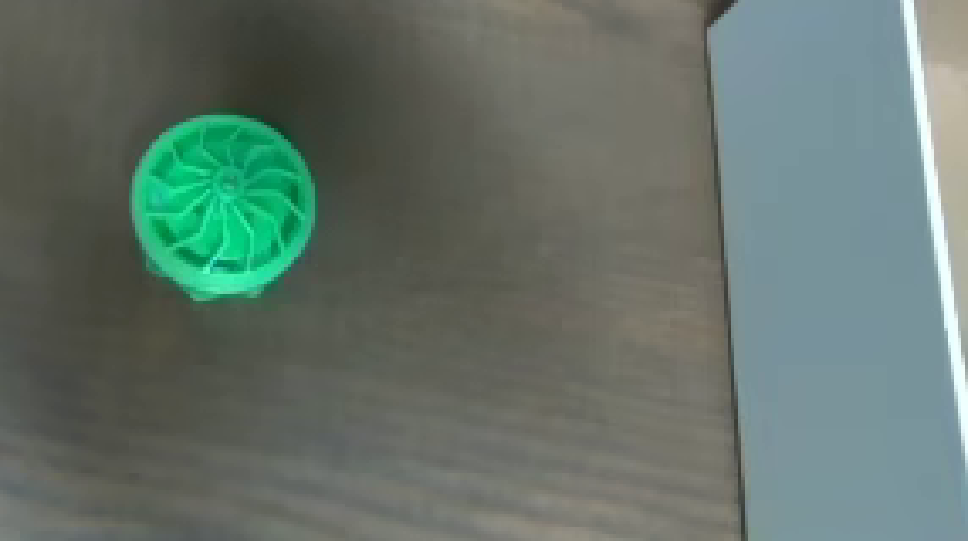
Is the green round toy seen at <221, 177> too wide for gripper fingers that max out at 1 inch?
yes
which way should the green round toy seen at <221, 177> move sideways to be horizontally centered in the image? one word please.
right
